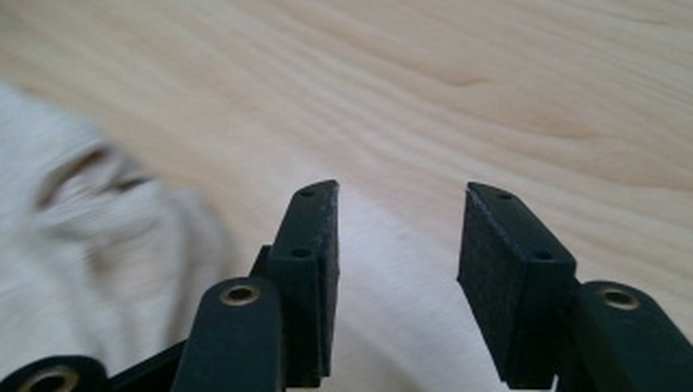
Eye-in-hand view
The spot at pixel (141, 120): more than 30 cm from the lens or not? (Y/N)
N
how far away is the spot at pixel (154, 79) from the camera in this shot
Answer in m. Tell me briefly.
Measured from the camera, the spot at pixel (154, 79) is 0.21 m away.
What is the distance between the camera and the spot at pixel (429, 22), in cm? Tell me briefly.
Relative to the camera, the spot at pixel (429, 22) sits at a depth of 23 cm.
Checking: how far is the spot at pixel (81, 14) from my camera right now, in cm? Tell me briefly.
The camera is separated from the spot at pixel (81, 14) by 24 cm.
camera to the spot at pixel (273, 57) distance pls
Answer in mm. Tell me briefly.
From the lens, the spot at pixel (273, 57) is about 216 mm away.
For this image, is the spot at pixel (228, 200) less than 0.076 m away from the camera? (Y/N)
N
